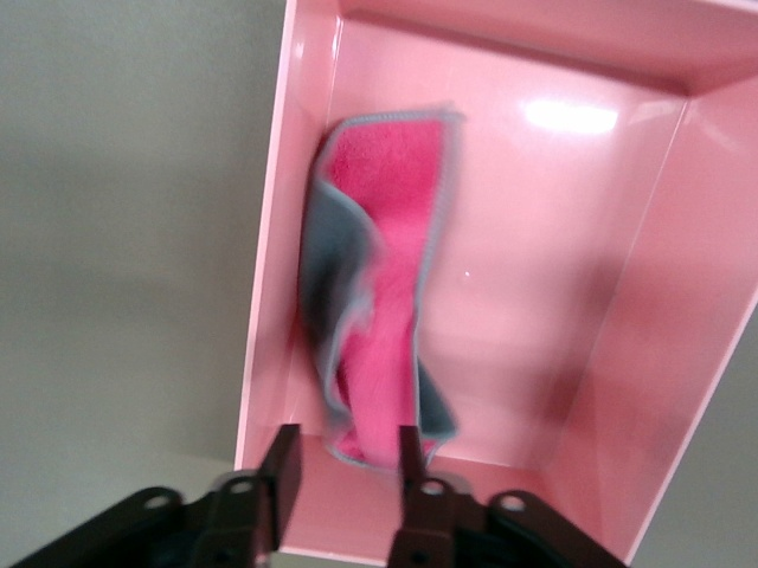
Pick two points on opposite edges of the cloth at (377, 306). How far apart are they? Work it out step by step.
Physical size ≈ 24.3 cm
Edges: (375, 466), (380, 114)
Size in the image = √((380 − 375)² + (466 − 114)²) = 352 px
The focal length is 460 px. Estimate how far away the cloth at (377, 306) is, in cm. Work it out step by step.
Distance from the camera = focal length × physical size ÷ size in the image = 460 × 24.3 ÷ 352 = 31.8 cm
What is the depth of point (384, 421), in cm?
31.6
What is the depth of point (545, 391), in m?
0.35
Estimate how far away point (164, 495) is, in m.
0.11
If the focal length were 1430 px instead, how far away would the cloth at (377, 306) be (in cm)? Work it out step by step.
Distance from the camera = focal length × physical size ÷ size in the image = 1430 × 24.3 ÷ 352 = 98.7 cm
